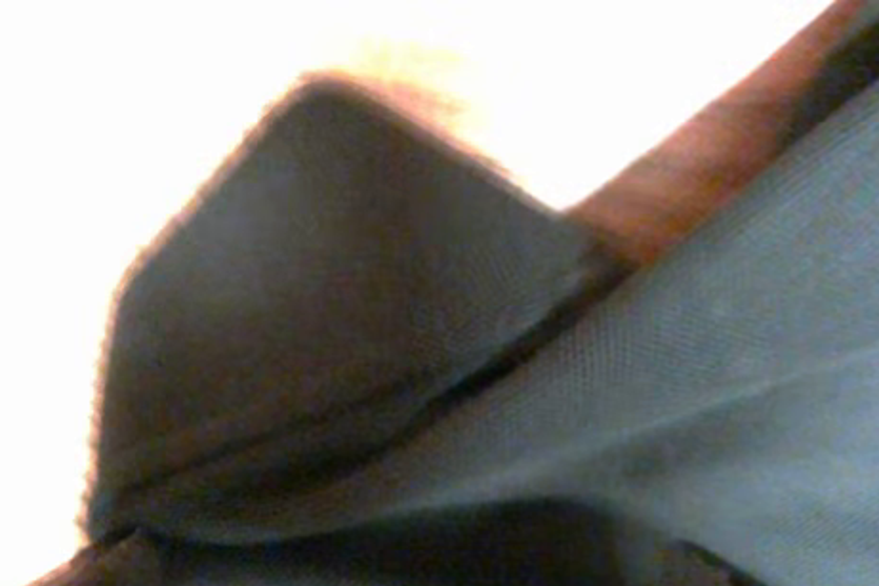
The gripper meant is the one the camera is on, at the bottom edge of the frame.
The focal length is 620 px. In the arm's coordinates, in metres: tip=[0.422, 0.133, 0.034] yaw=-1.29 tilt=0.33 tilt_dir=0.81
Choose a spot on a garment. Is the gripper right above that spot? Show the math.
Garment: at (759, 411)
Where the gripper would land: (422, 517)
Gap right in the image ~ 0.058 m
Gap up in the image ~ 0.020 m
Image right, in the arm's axes = (cos(yaw), sin(yaw)) = (cos(-1.29), sin(-1.29)) = (0.277, -0.961)
Image up, in the arm's axes = (-sin(yaw), cos(yaw)) = (0.961, 0.277)
Move = gap right * image right + gap up * image up = 0.058 * (0.277, -0.961) + 0.020 * (0.961, 0.277) = (0.035, -0.050) m
New position = tip + move = (0.422, 0.133) + (0.035, -0.050) = (0.457, 0.083) m
Length of the move = sqrt(0.035**2 + (-0.050)**2) = 0.061 m
Lined up (within 0.02 m)? 0.061 >= 0.02, so no
